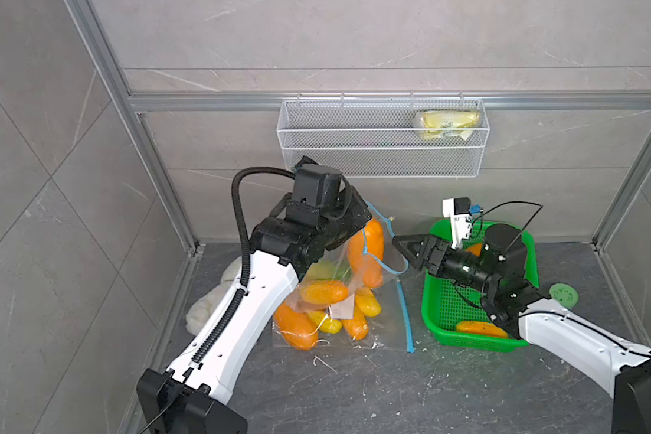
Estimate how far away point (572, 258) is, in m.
1.204
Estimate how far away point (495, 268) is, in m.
0.678
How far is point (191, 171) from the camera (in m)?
1.098
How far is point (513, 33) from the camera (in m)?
0.834
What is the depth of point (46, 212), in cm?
73.5
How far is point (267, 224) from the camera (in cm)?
56.0
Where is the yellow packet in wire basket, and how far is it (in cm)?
(428, 118), 87.1 cm
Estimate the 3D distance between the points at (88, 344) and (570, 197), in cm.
117.3
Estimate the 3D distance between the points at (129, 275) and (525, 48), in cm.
95.9
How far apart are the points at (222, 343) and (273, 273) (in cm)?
10.2
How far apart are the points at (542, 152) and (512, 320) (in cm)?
56.8
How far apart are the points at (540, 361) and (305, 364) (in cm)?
54.3
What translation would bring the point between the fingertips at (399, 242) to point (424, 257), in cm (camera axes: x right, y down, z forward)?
3.8, 3.2, -8.3
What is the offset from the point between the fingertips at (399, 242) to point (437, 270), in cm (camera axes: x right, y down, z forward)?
6.1, 5.3, -7.2
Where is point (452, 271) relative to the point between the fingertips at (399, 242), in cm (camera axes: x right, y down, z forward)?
8.8, 5.6, -6.2
